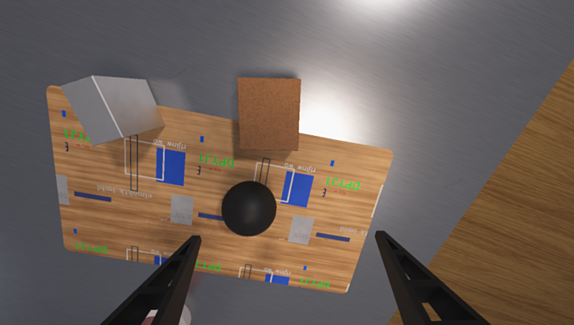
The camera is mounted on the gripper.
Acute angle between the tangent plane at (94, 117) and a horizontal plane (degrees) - 0 degrees
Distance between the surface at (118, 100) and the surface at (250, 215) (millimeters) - 170 mm
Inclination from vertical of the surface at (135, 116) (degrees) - 0 degrees
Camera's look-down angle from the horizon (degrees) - 73 degrees
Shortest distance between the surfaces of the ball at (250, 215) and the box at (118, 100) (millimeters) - 109 mm
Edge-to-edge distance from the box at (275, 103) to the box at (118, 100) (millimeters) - 98 mm
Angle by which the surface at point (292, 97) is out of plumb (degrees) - 90 degrees
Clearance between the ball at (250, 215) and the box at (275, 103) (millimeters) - 41 mm
